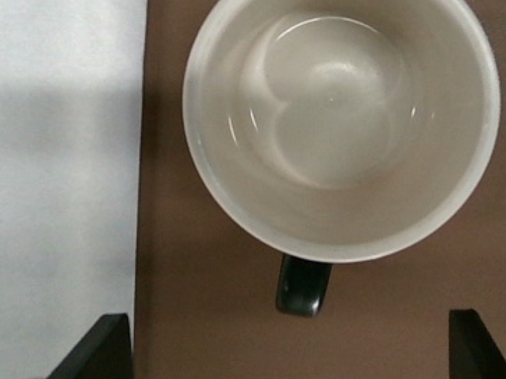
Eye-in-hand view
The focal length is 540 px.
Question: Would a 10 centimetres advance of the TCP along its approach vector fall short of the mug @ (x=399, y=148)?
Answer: no

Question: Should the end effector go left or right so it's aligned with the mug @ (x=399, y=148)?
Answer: right

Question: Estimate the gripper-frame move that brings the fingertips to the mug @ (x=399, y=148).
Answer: 4.2 centimetres to the right, then 4.2 centimetres up, then 6.8 centimetres forward

